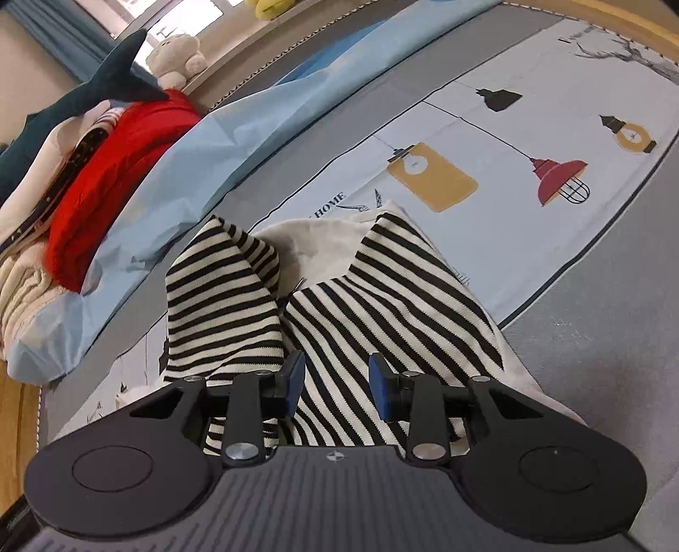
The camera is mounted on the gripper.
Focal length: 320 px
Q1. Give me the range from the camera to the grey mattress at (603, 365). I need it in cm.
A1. 16.9cm

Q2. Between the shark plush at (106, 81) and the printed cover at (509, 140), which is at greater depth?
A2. the shark plush

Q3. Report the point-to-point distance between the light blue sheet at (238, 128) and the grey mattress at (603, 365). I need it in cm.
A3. 63.5cm

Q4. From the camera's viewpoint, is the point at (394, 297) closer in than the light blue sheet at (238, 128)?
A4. yes

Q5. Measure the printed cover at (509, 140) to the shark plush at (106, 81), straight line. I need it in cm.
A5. 88.5cm

